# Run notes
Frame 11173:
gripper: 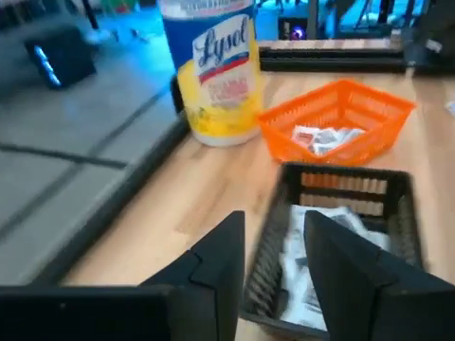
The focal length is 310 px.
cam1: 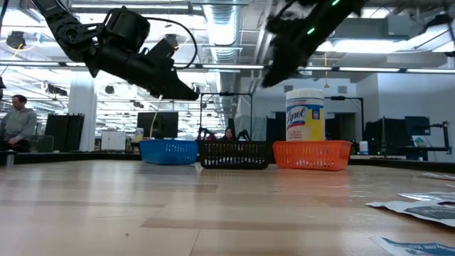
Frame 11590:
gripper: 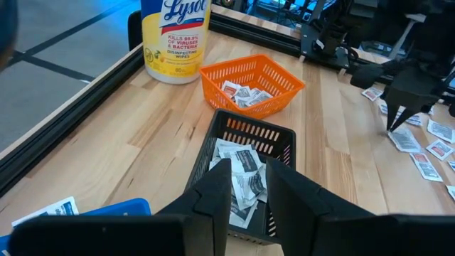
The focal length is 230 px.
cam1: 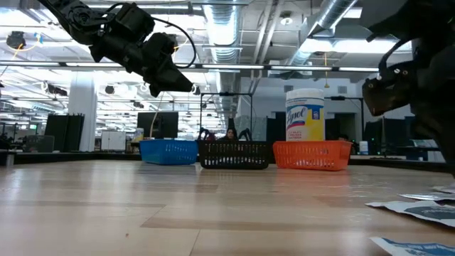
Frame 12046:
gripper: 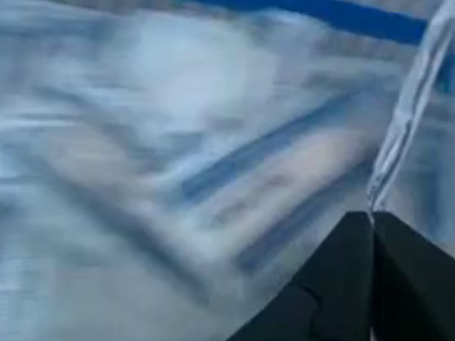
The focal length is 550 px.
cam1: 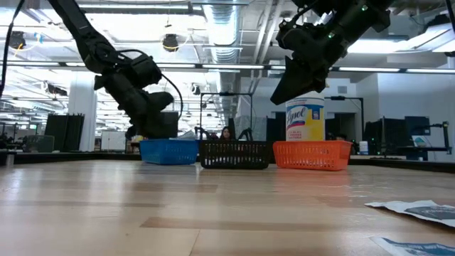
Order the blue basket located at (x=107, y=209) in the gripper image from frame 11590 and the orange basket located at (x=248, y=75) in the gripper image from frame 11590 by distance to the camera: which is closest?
The blue basket

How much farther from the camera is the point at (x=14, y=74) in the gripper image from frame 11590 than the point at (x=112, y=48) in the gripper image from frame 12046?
141.5cm

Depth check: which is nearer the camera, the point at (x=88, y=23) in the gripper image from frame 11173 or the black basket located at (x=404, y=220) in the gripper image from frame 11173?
The black basket located at (x=404, y=220) in the gripper image from frame 11173

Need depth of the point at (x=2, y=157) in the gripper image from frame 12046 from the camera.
14.0cm

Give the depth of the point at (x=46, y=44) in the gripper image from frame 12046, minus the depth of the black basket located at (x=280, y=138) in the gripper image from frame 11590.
-17.6cm

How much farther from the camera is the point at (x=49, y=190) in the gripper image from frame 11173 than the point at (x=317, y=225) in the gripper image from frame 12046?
181.0cm

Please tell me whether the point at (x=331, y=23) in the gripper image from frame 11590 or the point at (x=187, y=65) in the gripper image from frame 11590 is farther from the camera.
The point at (x=331, y=23) in the gripper image from frame 11590

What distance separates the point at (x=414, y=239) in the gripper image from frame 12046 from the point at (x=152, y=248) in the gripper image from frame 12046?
7.2cm

